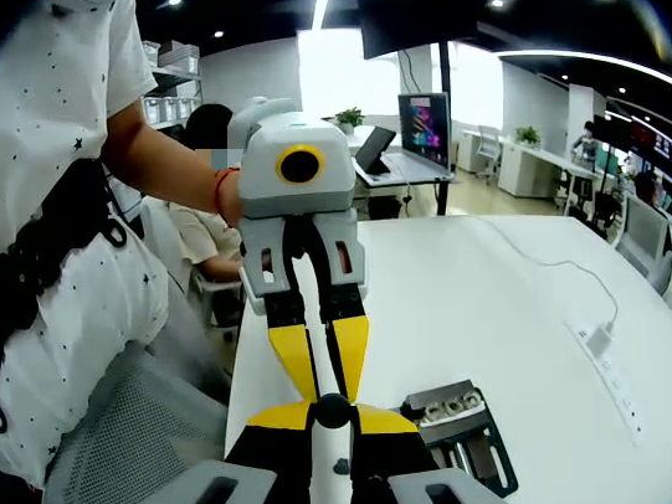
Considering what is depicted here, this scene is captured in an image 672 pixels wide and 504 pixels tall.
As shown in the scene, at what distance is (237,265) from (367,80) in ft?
12.948

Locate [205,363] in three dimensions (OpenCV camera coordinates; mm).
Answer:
(-195, 163, 334)

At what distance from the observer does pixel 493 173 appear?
337.9 centimetres

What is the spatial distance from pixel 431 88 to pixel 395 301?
4481 mm

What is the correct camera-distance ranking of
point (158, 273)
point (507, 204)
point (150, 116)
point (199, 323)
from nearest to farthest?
1. point (158, 273)
2. point (199, 323)
3. point (150, 116)
4. point (507, 204)

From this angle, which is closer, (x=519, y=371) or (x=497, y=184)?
(x=519, y=371)

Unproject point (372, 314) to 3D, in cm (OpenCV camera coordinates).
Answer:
(5.7, 9.8, 40.4)

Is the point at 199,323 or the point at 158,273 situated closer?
the point at 158,273

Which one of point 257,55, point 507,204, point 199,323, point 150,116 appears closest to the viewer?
point 199,323

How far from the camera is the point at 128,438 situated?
0.477ft

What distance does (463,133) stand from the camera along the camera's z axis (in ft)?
11.790

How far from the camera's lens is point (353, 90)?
3597mm

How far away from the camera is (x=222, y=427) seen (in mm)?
256

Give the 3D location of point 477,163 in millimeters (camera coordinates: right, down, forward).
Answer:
(2246, -1457, 3610)

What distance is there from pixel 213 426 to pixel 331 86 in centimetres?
435.0

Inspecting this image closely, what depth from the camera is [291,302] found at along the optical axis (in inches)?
5.86

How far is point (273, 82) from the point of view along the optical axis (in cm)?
344.1

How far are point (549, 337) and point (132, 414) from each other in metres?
0.591

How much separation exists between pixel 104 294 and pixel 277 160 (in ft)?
0.586

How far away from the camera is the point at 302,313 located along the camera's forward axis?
146mm

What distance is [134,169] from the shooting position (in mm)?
249

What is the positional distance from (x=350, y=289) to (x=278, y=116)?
126 mm

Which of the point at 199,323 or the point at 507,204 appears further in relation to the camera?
the point at 507,204
